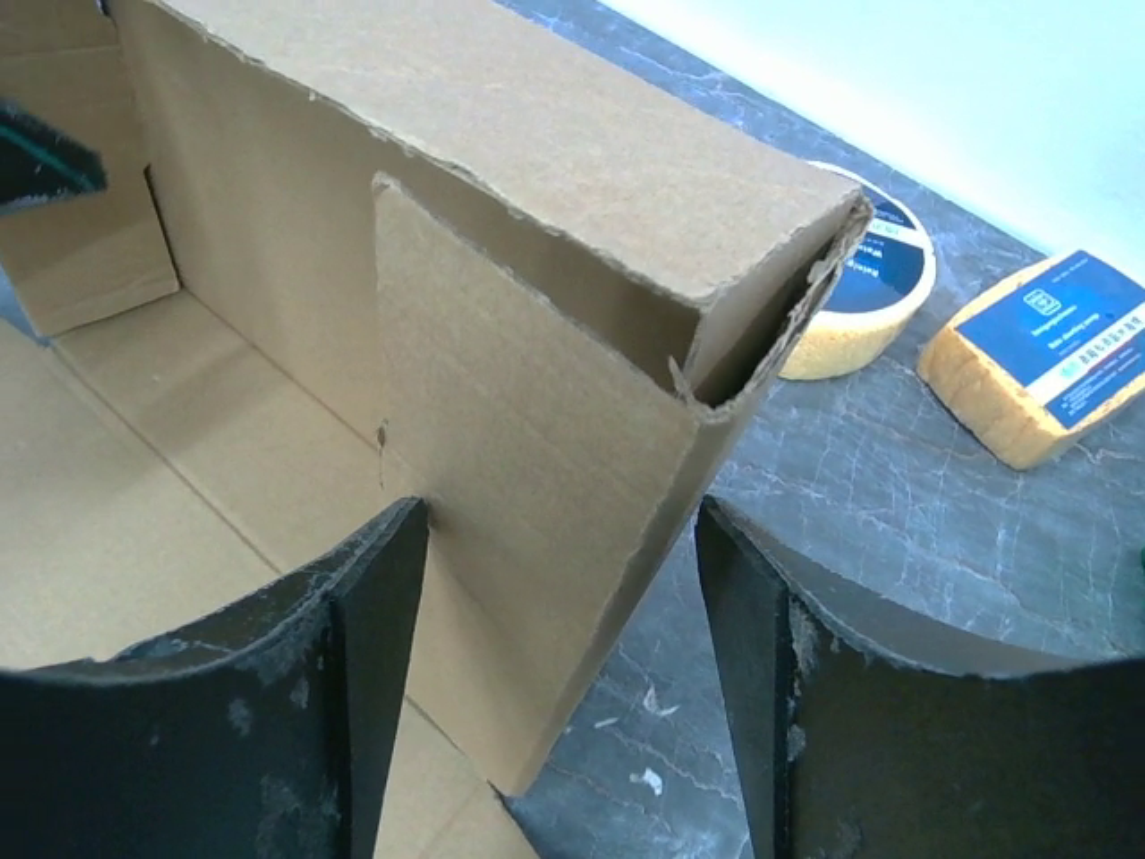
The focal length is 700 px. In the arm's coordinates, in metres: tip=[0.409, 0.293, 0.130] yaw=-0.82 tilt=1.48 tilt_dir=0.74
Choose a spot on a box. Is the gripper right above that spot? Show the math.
Box: pixel (491, 281)
Where the gripper would land: (558, 516)
Offset right in the picture ≈ -0.015 m
Offset up in the picture ≈ 0.007 m
Picture right, in the arm's axes = (cos(yaw), sin(yaw)) = (cos(-0.82), sin(-0.82)) = (0.682, -0.731)
Picture up, in the arm's axes = (-sin(yaw), cos(yaw)) = (0.731, 0.682)
Move = offset right × picture right + offset up × picture up = -0.015 × (0.682, -0.731) + 0.007 × (0.731, 0.682) = (-0.005, 0.016) m
New position = tip + move = (0.409, 0.293) + (-0.005, 0.016) = (0.404, 0.309) m
Distance to move = √((-0.005)² + 0.016²) = 0.017 m
Lined up (within 0.02 m)? 0.017 < 0.02, so yes
